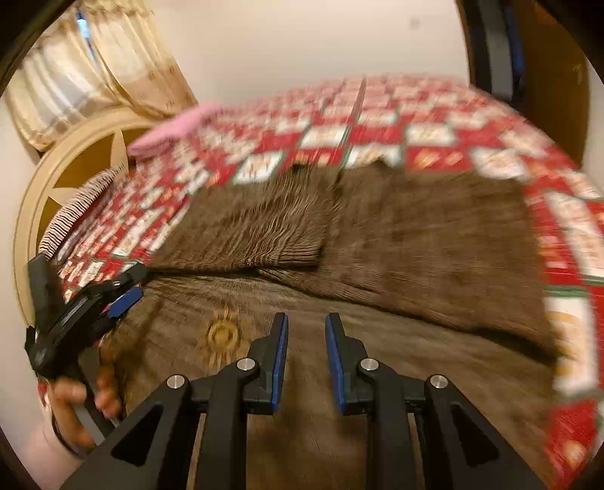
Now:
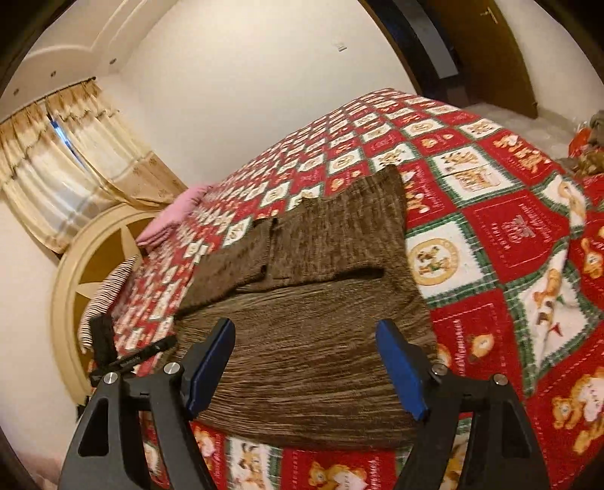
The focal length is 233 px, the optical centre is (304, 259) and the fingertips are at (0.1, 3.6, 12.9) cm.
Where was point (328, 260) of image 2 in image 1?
[449, 289]
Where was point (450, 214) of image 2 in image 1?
[579, 287]
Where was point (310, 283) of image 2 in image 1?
[413, 318]
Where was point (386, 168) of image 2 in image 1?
[509, 178]
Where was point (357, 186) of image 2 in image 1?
[472, 183]
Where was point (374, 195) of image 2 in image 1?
[502, 210]
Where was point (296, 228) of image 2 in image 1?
[376, 202]
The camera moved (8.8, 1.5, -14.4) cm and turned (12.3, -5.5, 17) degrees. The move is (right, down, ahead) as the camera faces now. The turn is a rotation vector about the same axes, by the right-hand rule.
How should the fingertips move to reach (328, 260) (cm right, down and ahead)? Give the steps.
Same point in image 1: (449, 289)
Lens distortion: too large to triangulate
Estimated depth: about 25.5 cm
Right of the camera = (x - centre x) * depth / focal length = (328 - 304) * 25.5 / 233 = 2.6 cm
Down from the camera = (y - centre y) * depth / focal length = (260 - 259) * 25.5 / 233 = 0.1 cm
Offset = (right, down, depth) - fingertips = (2.6, 0.1, 25.5) - (0.1, 3.6, 12.9) = (2.5, -3.5, 12.6) cm
Between the fingers? no
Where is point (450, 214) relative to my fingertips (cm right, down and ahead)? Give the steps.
Same point in image 1: (579, 287)
Lens distortion: too large to triangulate
Estimated depth: about 20.6 cm
Right of the camera: about 15.4 cm
Down from the camera: about -4.8 cm
Offset = (right, down, depth) - fingertips = (15.4, -4.8, 20.6) - (0.1, 3.6, 12.9) = (15.3, -8.4, 7.7) cm
Between the fingers? no
